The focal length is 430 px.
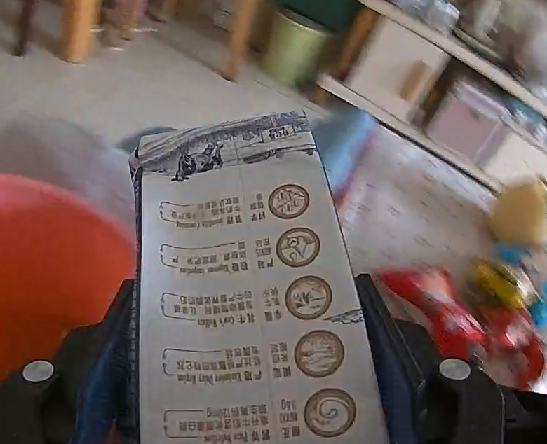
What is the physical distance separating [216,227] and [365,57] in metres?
1.370

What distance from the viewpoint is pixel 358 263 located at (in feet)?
1.057

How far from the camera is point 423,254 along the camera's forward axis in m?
0.361

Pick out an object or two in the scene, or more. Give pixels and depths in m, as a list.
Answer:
- green bin [296,43]: 1.418 m
- low TV cabinet [520,91]: 1.204 m
- grey milk carton [253,350]: 0.093 m

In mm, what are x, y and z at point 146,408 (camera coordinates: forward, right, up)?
(84, -26, -41)

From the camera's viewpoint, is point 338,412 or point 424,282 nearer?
point 338,412

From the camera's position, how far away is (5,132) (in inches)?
11.44

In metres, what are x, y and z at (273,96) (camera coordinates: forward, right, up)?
(1.441, 0.001, 0.433)

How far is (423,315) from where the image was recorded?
287 mm

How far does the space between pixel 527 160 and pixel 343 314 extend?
1.507 meters

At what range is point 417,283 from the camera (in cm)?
29.3

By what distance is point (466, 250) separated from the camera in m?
0.391

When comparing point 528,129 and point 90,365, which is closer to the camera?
point 90,365

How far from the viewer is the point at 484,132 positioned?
1.288 m

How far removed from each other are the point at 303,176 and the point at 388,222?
0.272m

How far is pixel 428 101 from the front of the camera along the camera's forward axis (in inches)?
54.28

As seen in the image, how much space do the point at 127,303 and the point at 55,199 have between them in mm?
121
